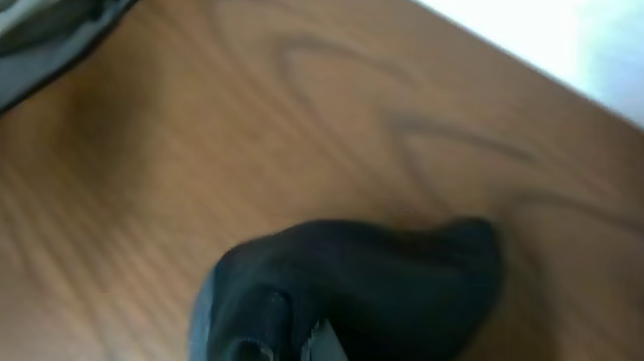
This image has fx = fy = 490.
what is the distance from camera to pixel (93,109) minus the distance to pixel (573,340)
approx. 0.074m

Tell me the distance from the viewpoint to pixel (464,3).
approx. 0.364m

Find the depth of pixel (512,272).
approx. 0.318m

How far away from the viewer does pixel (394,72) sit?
approx. 0.377m

